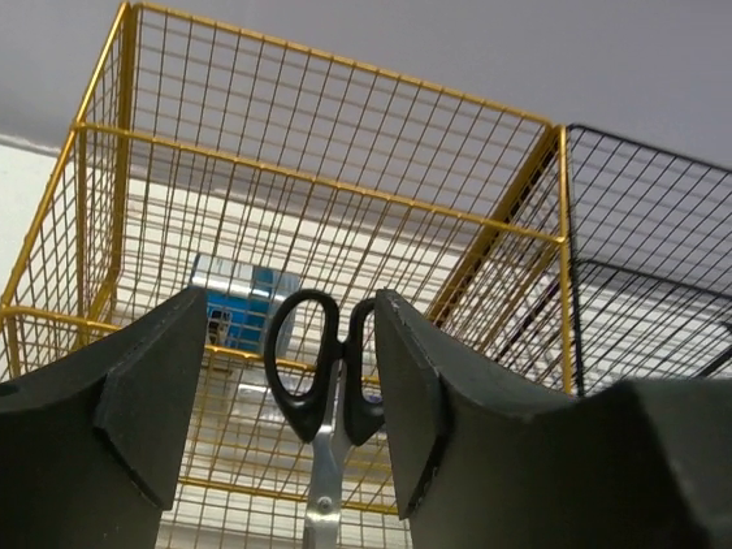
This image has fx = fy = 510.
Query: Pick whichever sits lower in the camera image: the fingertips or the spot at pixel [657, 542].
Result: the spot at pixel [657, 542]
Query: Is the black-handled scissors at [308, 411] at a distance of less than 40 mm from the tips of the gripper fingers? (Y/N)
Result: N
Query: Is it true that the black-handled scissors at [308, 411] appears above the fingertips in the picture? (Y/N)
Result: N
